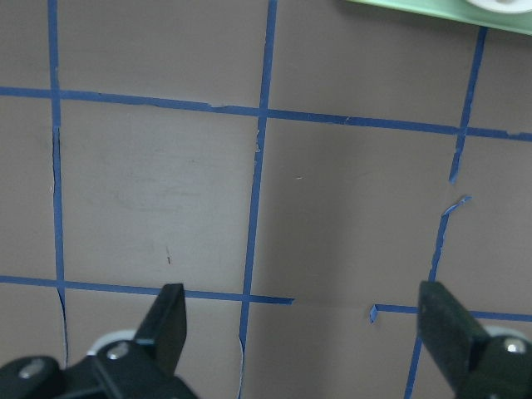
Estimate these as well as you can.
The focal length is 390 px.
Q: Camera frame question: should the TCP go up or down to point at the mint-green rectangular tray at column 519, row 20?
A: Up
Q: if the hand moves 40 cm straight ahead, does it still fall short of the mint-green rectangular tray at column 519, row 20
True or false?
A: False
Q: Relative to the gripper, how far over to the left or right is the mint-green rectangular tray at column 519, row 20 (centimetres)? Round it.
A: Right 26 cm
